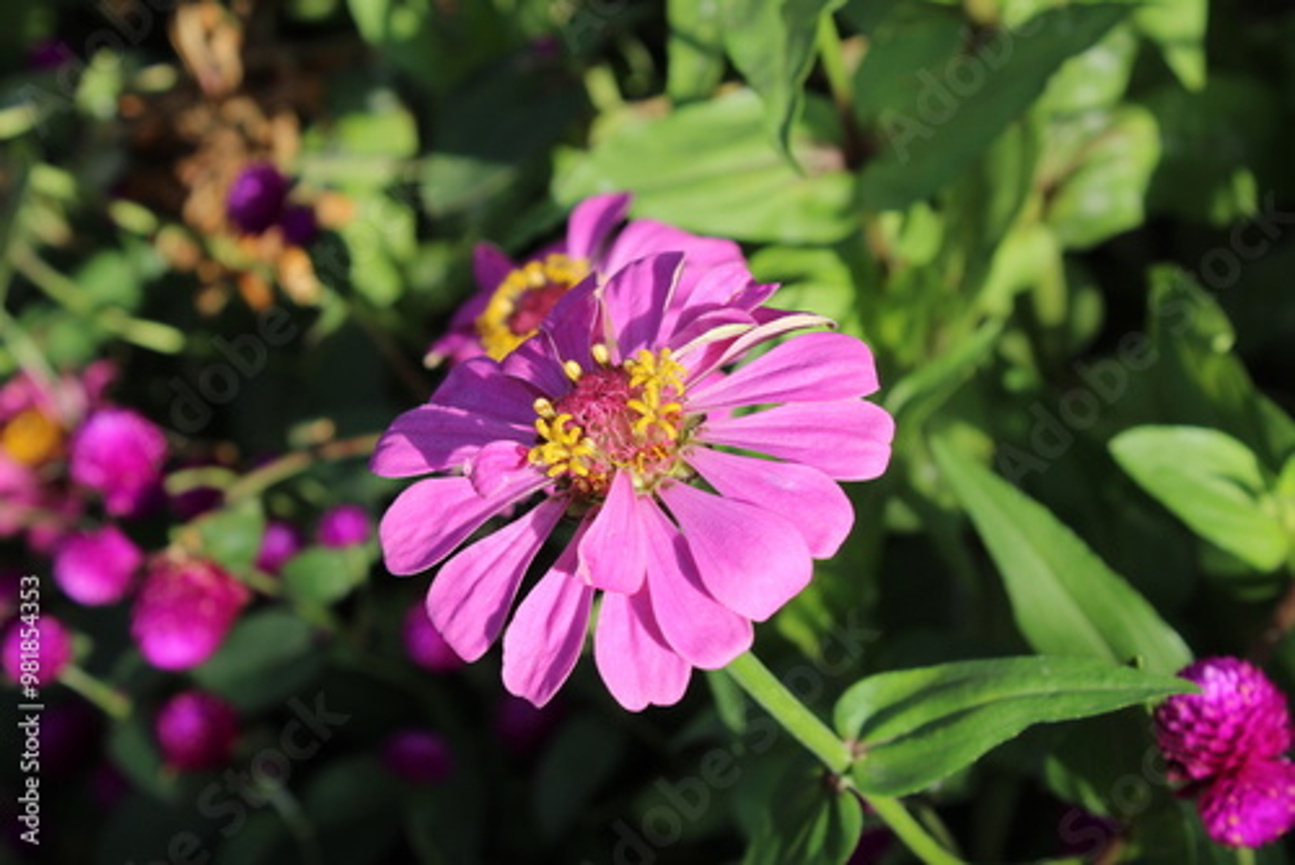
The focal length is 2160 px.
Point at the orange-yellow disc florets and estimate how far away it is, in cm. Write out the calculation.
Position in the image: (615, 423)
Edges: (537, 464), (682, 387)
Apparent size = √((682 − 537)² + (464 − 387)²) = 164 px
Real size ≈ 2.0 cm
Distance = focal length × real size ÷ apparent size = 2160 × 2.0 ÷ 164 = 26.3 cm
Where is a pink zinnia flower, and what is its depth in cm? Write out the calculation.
Position in the image: (633, 477)
Edges: (394, 571), (871, 363)
Apparent size = √((871 − 394)² + (571 − 363)²) = 520 px
Real size ≈ 6.2 cm
Distance = focal length × real size ÷ apparent size = 2160 × 6.2 ÷ 520 = 25.8 cm
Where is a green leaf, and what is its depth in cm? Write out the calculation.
Position in the image: (975, 710)
Edges: (843, 734), (1187, 682)
Apparent size = √((1187 − 843)² + (734 − 682)²) = 348 px
Real size ≈ 4.2 cm
Distance = focal length × real size ÷ apparent size = 2160 × 4.2 ÷ 348 = 26.1 cm
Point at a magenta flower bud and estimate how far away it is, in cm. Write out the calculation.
Position in the image: (185, 612)
Edges: (146, 659), (224, 571)
Apparent size = √((224 − 146)² + (659 − 571)²) = 118 px
Real size ≈ 2.1 cm
Distance = focal length × real size ÷ apparent size = 2160 × 2.1 ÷ 118 = 38.4 cm
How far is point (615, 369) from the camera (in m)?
0.266
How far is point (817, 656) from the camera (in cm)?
33.6
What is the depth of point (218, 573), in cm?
40.0
